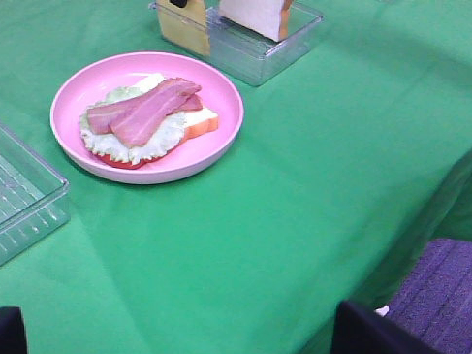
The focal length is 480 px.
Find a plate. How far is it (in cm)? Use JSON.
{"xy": [96, 80], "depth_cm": 57.6}
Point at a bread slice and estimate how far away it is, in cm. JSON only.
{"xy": [267, 16], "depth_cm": 65.1}
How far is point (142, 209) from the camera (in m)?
0.471
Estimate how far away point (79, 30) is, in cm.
69.3
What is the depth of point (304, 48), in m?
0.631
